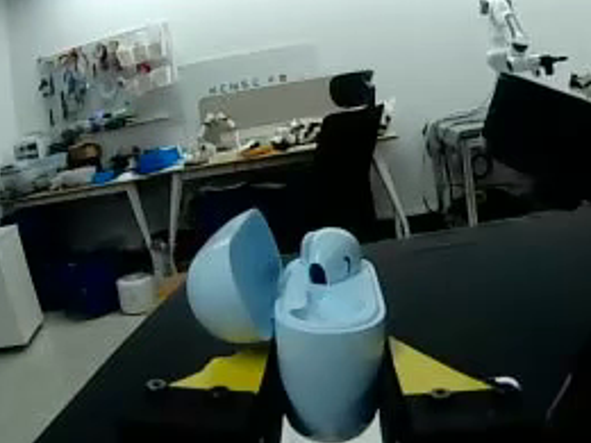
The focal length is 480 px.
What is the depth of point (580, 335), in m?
0.315
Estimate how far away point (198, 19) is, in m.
3.084
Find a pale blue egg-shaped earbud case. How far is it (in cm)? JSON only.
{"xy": [328, 337], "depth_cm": 9.2}
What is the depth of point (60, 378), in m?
1.715
